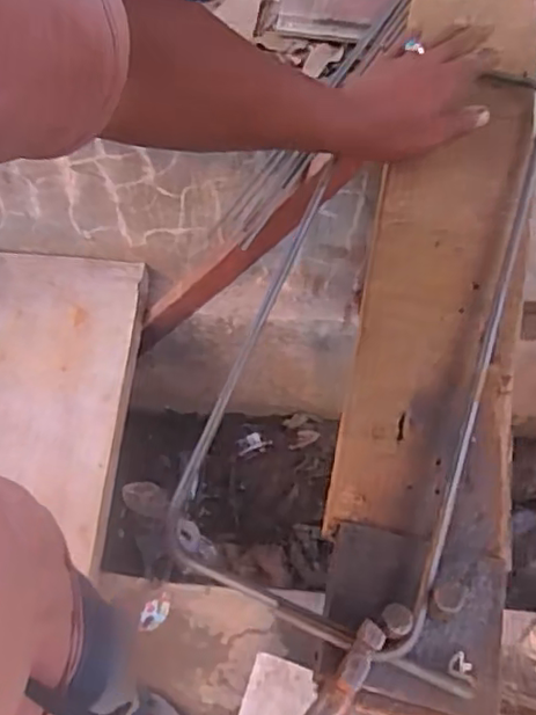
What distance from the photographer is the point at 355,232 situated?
4.610 feet

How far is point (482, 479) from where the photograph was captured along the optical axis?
1.590 feet

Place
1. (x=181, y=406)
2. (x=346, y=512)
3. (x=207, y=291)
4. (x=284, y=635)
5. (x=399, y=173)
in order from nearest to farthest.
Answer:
(x=346, y=512)
(x=399, y=173)
(x=284, y=635)
(x=207, y=291)
(x=181, y=406)

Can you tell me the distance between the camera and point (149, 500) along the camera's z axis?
6.327 feet

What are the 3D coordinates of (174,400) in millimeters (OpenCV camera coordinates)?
(-266, 106, 1915)

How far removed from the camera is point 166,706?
121.5 centimetres

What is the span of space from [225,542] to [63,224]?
0.90m

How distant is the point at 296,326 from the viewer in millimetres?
1636

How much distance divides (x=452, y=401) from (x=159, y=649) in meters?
0.95

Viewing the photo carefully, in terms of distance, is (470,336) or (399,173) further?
(399,173)

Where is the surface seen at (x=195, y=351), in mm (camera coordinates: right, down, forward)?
(-199, -23, 1813)

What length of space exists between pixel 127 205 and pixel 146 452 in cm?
80.7

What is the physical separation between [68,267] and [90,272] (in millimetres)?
53

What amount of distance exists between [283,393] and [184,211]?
66.8 cm

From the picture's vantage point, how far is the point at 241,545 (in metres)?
1.82

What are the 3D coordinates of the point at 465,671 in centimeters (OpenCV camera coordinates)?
(10.6, 17.1, 42.6)

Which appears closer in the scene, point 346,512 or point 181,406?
point 346,512

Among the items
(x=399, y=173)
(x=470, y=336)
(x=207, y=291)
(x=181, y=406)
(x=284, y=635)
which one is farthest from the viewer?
(x=181, y=406)

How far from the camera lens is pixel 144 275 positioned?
4.978 ft

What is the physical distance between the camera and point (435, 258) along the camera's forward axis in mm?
553

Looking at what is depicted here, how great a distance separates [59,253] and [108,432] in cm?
42.3

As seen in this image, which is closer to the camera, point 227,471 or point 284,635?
point 284,635

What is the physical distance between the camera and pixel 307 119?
1.591 feet
